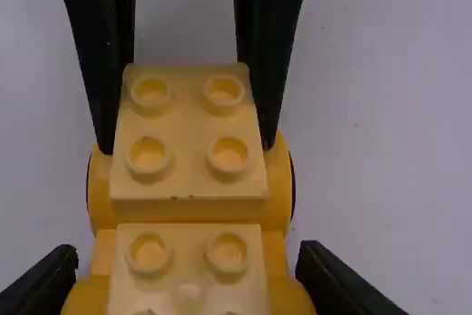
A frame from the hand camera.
> Measure the gap from the fingertips to the pale-yellow four-stud block at (186, 170).
about 31 millimeters
